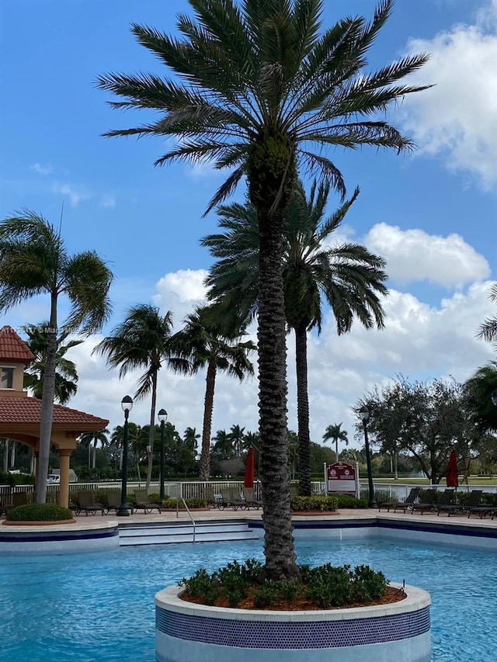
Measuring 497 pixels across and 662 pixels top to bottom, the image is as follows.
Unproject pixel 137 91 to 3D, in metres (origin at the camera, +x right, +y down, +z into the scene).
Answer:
(-1.96, -4.24, 12.22)

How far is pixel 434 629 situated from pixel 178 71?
393 inches

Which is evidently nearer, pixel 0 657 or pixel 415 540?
pixel 0 657

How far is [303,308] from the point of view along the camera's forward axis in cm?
2647

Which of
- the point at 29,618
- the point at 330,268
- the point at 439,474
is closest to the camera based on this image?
the point at 29,618

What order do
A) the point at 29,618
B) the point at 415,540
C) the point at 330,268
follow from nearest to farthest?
the point at 29,618
the point at 415,540
the point at 330,268

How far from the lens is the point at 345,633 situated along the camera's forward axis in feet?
26.2

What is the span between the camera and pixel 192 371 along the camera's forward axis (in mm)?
40438

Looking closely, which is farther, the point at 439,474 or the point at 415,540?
the point at 439,474

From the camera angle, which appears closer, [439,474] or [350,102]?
[350,102]

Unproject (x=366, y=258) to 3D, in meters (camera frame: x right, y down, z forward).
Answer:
(4.56, -2.80, 26.78)

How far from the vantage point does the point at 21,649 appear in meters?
9.70

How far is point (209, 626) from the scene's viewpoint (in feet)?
27.0

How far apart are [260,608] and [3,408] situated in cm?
1946

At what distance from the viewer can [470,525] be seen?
20.5 meters

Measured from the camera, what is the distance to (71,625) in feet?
36.0

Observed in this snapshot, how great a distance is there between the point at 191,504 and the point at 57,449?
19.9ft

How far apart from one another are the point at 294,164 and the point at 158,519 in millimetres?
16263

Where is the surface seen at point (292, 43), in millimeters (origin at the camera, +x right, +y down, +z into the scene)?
(699, -4577, 11008)

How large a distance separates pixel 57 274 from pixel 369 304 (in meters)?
12.1

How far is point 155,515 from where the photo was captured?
26.0 metres

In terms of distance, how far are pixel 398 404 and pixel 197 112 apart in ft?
112

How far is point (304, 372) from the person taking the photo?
27.2m
